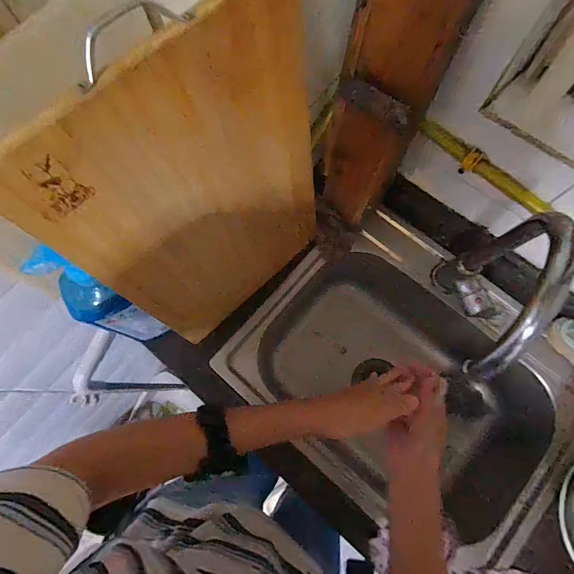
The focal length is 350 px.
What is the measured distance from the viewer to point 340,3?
39.4cm

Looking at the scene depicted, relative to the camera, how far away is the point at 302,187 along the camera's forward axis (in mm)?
508

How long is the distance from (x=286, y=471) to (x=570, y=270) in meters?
0.463

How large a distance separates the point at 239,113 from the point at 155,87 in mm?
94

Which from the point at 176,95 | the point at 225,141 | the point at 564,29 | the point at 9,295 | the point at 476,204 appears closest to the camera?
the point at 176,95

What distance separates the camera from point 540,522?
0.521 metres

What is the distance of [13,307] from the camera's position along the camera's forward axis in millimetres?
551

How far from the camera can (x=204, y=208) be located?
1.284ft

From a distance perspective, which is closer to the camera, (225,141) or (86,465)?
(86,465)

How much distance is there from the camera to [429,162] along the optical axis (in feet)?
1.961

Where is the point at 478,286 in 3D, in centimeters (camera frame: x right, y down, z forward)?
(30.1, -0.1, 56.2)

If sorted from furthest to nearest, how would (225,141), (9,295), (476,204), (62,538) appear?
(476,204)
(9,295)
(225,141)
(62,538)

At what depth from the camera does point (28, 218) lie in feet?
0.856

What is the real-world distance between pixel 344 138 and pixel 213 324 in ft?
1.166

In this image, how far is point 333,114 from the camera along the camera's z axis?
0.506 m

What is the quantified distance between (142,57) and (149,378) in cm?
104.6

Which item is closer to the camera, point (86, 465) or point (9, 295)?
point (86, 465)

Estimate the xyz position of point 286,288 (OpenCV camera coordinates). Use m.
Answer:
(-0.003, 0.003, 0.643)

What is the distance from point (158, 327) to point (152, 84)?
402mm

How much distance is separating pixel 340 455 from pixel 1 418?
67.0 centimetres

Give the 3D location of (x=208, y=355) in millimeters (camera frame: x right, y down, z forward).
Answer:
(-135, 117, 595)

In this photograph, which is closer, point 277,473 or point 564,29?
point 564,29

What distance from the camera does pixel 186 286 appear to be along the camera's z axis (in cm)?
48.0
